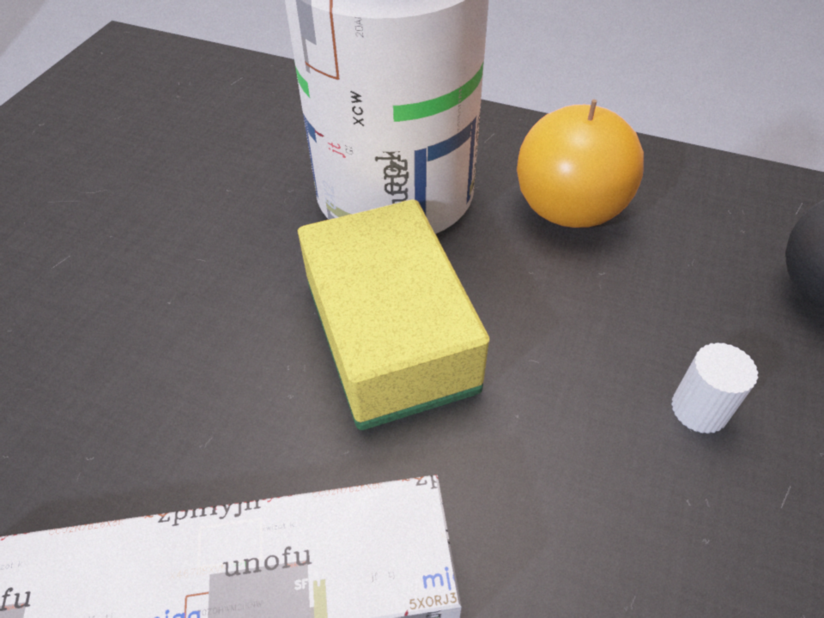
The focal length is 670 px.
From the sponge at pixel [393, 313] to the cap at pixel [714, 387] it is 127mm.
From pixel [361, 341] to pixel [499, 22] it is 1767mm.
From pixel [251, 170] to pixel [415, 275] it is 156mm.
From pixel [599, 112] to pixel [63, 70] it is 359mm.
